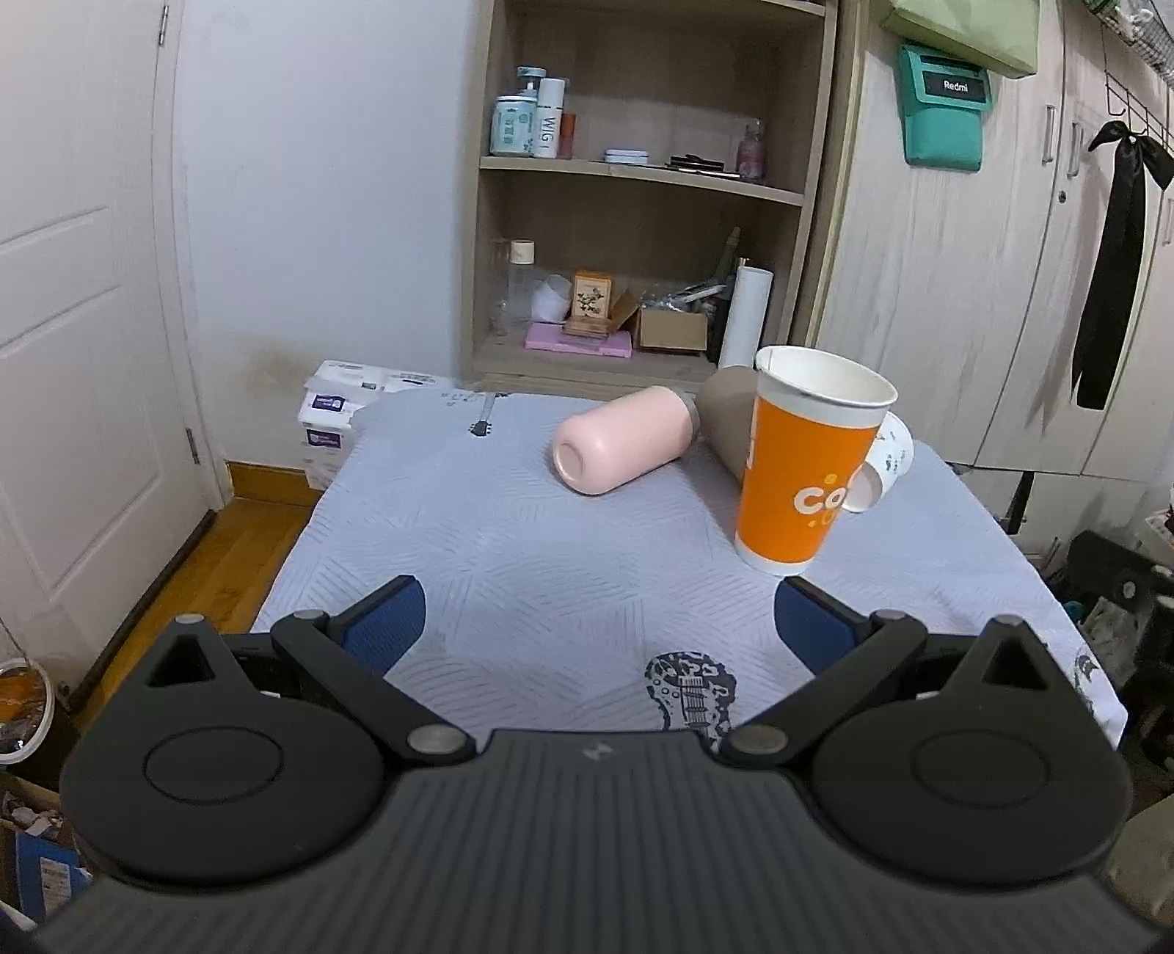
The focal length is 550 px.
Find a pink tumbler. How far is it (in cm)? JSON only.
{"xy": [601, 448], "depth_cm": 37.7}
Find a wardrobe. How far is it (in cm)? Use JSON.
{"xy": [960, 276], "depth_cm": 64.8}
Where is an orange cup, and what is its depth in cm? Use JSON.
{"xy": [821, 405], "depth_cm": 27.4}
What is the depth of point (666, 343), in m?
0.901
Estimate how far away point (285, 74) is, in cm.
83.6
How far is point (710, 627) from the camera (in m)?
0.300
